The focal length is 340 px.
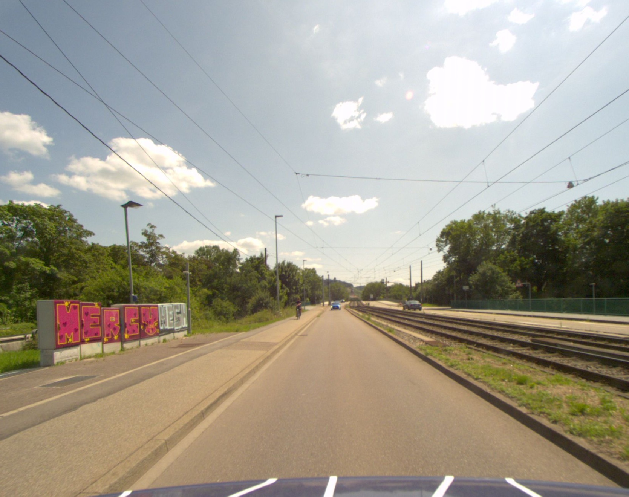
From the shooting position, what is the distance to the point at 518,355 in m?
9.12

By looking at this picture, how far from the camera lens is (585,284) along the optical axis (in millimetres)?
48096

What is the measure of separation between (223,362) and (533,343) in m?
9.91

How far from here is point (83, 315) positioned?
8.80 m

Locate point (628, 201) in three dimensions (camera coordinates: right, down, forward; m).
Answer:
(41.51, -6.07, 44.42)

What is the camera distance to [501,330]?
15.0 meters

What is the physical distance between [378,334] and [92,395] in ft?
39.0

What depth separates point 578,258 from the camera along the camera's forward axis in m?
51.2

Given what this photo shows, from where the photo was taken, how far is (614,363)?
24.7ft

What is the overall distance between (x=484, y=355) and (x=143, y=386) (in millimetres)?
7639

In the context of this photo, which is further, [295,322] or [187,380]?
[295,322]

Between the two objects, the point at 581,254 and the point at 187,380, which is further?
the point at 581,254

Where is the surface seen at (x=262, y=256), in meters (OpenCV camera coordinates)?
(-9.17, 1.86, 63.47)

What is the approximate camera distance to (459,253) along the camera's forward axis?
6056 cm

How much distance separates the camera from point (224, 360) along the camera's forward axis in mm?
8816

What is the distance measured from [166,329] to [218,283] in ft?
110

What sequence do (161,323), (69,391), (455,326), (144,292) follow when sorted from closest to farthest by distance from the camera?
(69,391) → (161,323) → (144,292) → (455,326)

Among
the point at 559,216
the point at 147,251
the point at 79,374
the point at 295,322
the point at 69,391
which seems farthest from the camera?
the point at 559,216

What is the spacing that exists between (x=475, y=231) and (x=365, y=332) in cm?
4723

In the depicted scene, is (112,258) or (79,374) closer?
(79,374)

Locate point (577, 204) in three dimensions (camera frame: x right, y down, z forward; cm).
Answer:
(4167, -668, 5371)

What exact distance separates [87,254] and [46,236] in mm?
4074

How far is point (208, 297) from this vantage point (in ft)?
153
